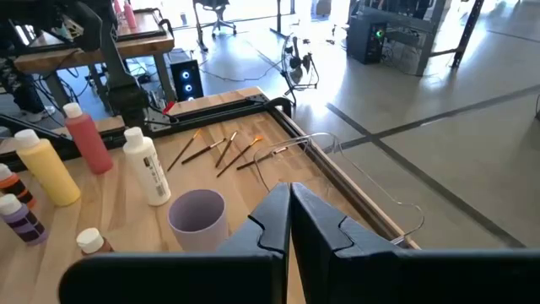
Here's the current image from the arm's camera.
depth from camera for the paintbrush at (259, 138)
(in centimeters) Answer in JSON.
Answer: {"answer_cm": 71.2}
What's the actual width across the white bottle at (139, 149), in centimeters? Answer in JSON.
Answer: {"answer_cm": 4.2}
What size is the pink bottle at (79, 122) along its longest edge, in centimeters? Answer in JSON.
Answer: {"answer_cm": 16.3}
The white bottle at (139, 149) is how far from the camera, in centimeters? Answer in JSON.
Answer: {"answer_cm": 46.3}
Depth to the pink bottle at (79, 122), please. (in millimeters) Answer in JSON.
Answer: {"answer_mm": 551}
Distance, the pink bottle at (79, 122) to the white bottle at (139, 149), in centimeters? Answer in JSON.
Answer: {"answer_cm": 19.5}
